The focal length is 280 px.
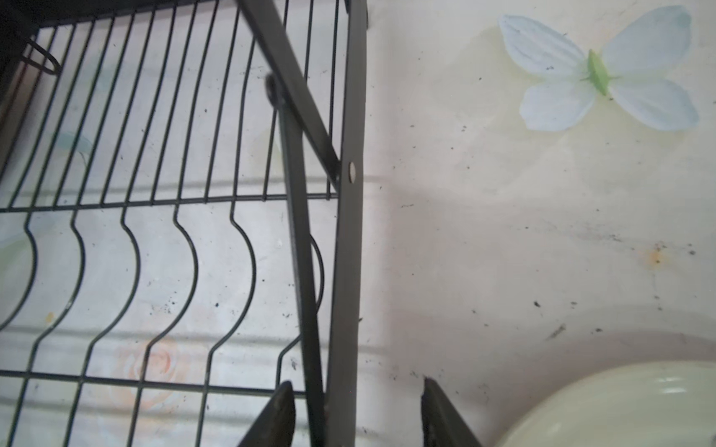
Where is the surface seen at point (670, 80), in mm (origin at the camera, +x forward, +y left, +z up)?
(163, -176, 75)

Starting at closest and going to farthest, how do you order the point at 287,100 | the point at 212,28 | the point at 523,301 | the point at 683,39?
the point at 287,100 → the point at 523,301 → the point at 683,39 → the point at 212,28

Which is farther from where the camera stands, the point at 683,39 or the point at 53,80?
the point at 53,80

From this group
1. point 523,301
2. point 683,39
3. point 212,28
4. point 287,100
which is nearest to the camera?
point 287,100

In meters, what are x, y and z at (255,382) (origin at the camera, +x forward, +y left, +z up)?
(0.147, 0.055, -0.080)

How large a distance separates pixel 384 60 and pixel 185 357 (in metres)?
0.215

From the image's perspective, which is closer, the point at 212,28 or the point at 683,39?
the point at 683,39

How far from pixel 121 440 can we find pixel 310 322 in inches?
6.46

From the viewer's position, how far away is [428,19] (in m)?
0.204

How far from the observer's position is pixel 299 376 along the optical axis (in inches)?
5.71

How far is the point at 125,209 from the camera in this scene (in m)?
0.185

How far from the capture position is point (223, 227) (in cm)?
17.2

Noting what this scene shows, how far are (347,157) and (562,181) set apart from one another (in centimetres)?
12.2

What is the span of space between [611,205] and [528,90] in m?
0.078

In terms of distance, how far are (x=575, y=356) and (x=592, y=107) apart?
13.0 centimetres

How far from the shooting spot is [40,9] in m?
0.224

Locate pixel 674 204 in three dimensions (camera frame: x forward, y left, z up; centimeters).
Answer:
(14.4, -16.1, 0.9)

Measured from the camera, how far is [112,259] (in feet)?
0.583

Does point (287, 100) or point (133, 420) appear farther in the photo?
point (133, 420)

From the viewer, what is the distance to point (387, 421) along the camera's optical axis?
13.4 cm

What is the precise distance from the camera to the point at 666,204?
0.473 ft

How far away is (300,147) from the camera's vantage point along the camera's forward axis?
0.252 feet
